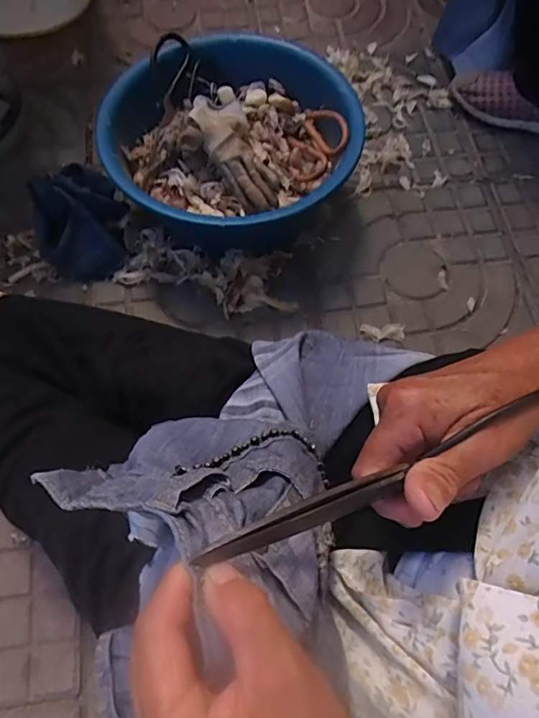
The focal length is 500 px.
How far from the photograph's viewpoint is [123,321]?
1.785ft

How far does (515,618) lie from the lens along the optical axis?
19.3cm

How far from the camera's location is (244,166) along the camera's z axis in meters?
0.612

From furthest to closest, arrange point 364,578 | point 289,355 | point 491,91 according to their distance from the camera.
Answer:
point 491,91 > point 289,355 > point 364,578

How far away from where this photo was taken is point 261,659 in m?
0.182

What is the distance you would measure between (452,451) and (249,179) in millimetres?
476

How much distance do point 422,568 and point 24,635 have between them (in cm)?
46.5

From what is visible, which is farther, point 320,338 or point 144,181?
point 144,181

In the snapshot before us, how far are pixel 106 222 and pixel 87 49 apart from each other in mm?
418

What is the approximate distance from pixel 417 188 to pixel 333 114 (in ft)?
0.601

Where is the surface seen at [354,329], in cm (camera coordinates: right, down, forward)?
(11.4, -4.0, 66.6)

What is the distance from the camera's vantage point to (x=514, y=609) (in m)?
0.196

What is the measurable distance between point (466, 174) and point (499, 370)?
1.993 ft

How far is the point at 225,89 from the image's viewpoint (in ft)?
2.327

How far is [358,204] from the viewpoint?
739 mm

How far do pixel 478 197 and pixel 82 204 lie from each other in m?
0.557

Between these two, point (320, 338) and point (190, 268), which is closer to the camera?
point (320, 338)

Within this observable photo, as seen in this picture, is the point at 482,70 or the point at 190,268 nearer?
the point at 190,268

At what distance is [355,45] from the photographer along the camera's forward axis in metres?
0.837

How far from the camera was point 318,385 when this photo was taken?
15.53 inches

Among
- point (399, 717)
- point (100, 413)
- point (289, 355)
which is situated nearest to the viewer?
point (399, 717)

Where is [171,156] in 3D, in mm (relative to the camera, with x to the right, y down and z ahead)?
(-130, -267, 658)

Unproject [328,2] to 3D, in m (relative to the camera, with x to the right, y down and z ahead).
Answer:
(0.104, -0.633, 0.883)
